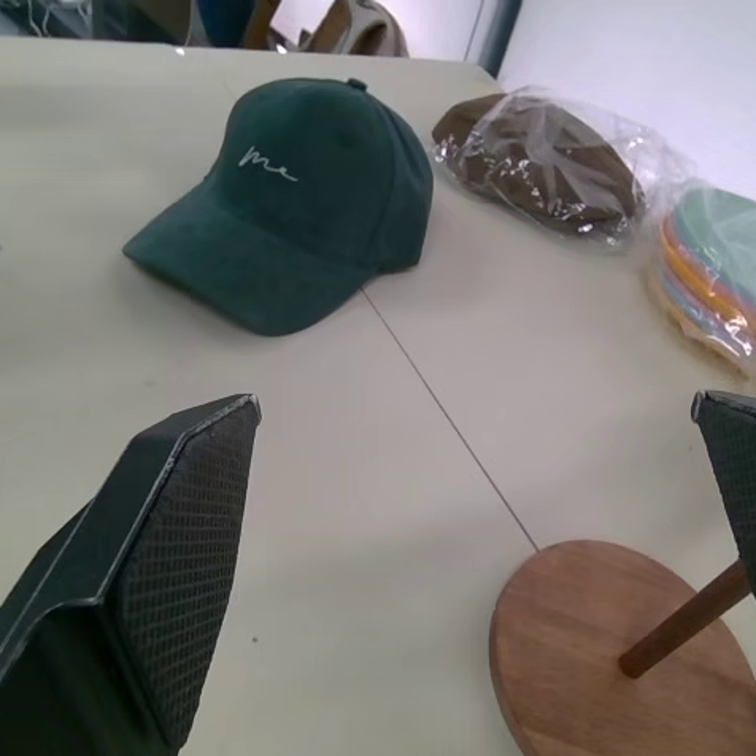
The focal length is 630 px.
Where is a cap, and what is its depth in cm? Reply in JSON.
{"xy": [293, 197], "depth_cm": 44.4}
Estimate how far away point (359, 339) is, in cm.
46.3
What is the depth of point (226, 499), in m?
0.087
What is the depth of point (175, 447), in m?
0.075
